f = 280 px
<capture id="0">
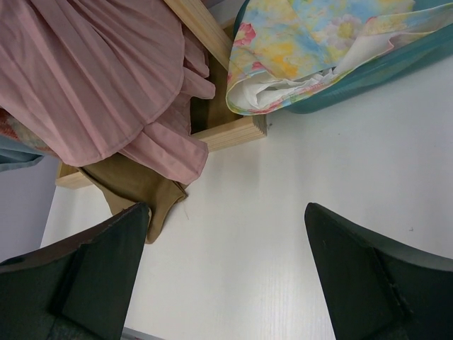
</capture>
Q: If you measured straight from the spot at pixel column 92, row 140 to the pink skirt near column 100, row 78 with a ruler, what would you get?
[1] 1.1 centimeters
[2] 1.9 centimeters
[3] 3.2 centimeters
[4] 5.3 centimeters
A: [4] 5.3 centimeters
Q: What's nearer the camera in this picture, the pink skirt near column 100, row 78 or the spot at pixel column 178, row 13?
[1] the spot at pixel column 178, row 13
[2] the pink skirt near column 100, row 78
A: [2] the pink skirt near column 100, row 78
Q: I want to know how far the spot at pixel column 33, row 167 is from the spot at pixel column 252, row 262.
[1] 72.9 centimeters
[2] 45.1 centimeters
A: [1] 72.9 centimeters
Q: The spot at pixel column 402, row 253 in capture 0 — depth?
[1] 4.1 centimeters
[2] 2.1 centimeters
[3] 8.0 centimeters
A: [3] 8.0 centimeters
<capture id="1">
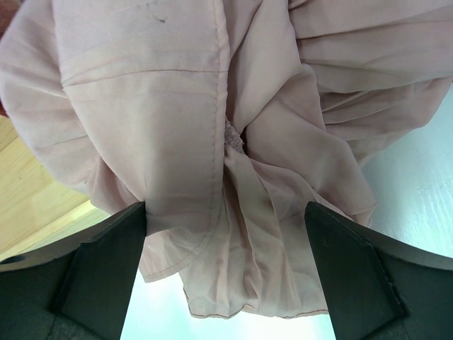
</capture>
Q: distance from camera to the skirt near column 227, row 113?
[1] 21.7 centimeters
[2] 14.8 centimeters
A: [2] 14.8 centimeters
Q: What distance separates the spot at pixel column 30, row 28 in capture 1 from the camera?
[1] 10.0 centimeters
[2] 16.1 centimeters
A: [2] 16.1 centimeters
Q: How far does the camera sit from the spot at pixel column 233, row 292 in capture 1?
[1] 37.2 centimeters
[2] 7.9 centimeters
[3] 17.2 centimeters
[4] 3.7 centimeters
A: [3] 17.2 centimeters
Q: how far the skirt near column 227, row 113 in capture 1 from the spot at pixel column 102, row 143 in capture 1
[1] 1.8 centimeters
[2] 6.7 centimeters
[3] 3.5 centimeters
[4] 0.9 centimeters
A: [2] 6.7 centimeters
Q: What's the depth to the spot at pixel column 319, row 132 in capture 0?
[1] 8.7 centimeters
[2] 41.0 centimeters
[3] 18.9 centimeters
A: [2] 41.0 centimeters
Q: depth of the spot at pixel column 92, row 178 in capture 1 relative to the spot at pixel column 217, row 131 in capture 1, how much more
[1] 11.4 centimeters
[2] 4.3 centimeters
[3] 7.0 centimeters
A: [2] 4.3 centimeters
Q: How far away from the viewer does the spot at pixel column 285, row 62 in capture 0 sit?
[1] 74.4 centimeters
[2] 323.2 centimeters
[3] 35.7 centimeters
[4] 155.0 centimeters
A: [3] 35.7 centimeters
